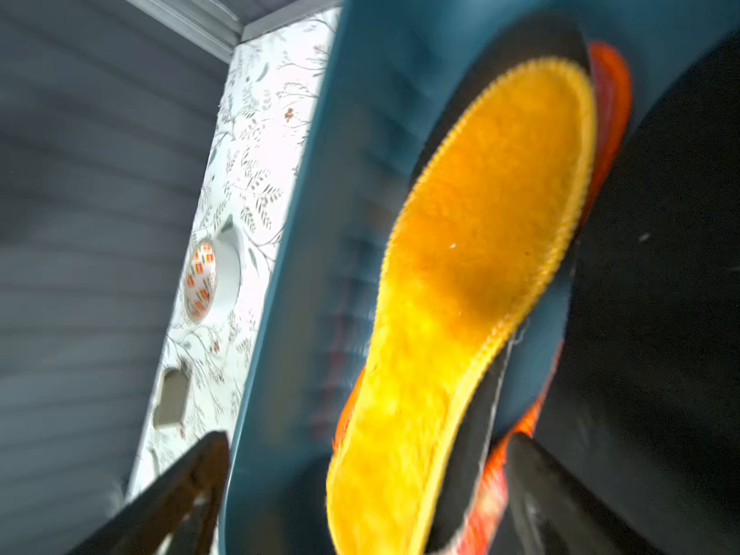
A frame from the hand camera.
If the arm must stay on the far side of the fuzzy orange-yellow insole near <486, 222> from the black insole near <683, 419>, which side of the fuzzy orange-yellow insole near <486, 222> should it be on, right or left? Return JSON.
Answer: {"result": "left"}
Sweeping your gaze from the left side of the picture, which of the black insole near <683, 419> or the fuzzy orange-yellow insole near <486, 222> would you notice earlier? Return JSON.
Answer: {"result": "the fuzzy orange-yellow insole"}
